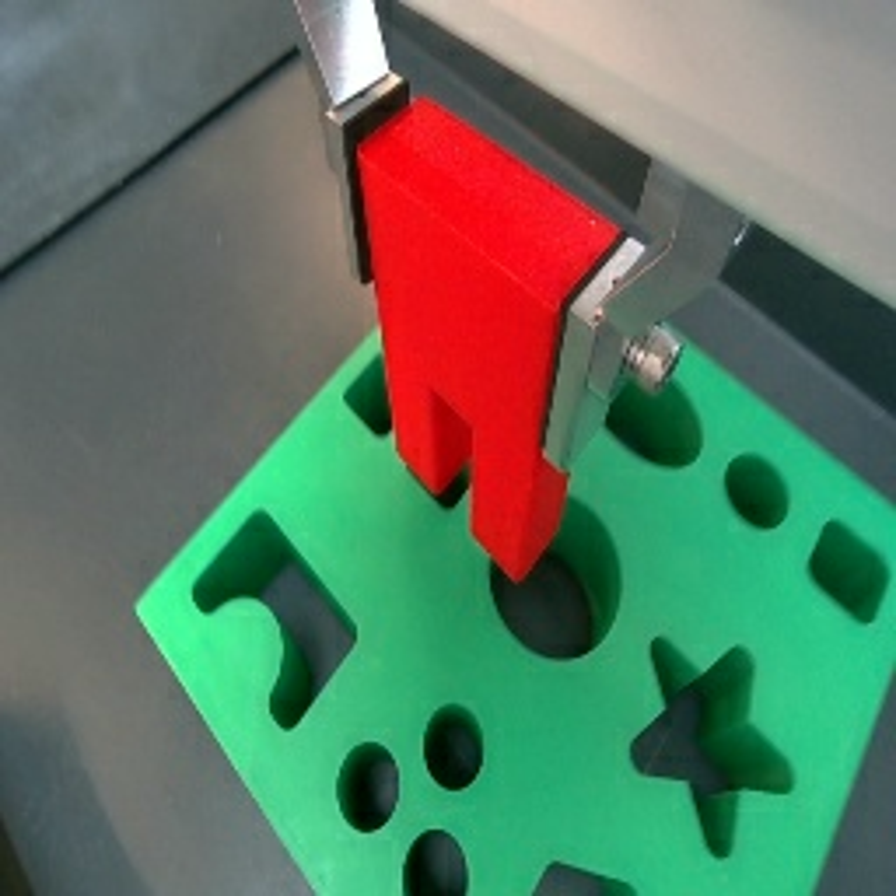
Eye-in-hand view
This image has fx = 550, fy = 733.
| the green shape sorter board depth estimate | 24.2cm |
